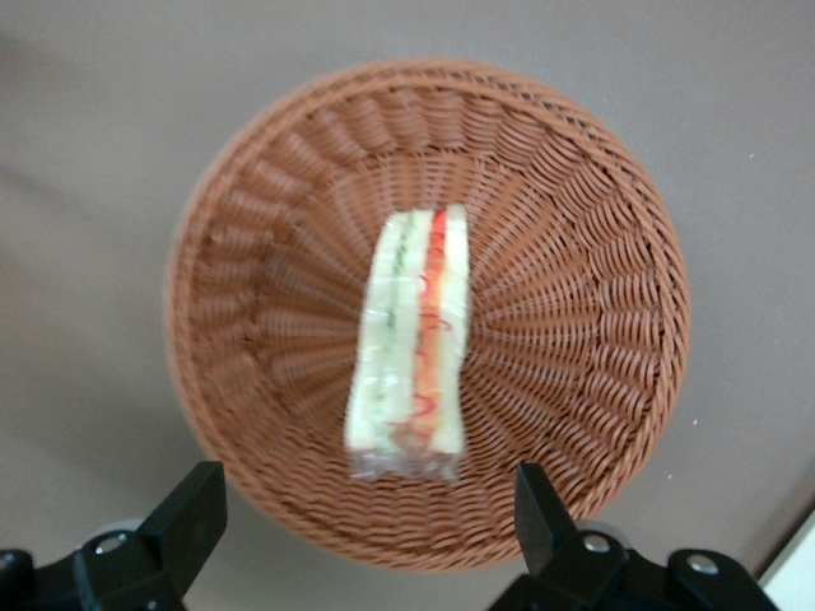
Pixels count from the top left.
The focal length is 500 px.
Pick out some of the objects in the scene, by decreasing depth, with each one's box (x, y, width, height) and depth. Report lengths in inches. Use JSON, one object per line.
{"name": "brown wicker basket", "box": [167, 60, 522, 510], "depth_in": 12.2}
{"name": "wrapped sandwich", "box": [345, 205, 124, 274], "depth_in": 8.5}

